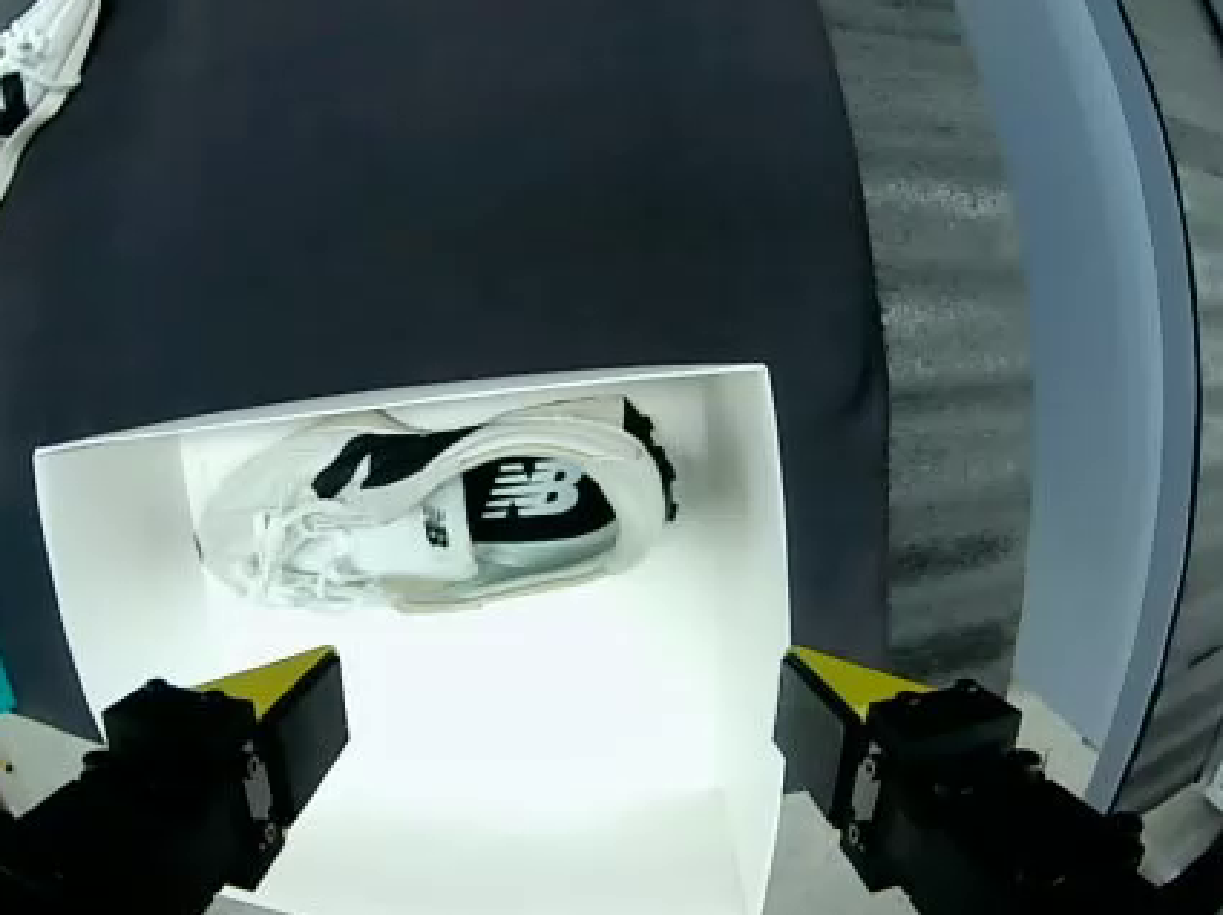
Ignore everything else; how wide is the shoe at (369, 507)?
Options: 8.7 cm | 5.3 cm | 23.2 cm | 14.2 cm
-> 8.7 cm
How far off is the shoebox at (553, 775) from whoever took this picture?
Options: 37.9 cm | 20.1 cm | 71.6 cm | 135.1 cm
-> 37.9 cm
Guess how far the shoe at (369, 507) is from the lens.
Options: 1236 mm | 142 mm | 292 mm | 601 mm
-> 292 mm
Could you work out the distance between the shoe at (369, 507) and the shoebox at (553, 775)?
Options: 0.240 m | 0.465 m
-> 0.240 m
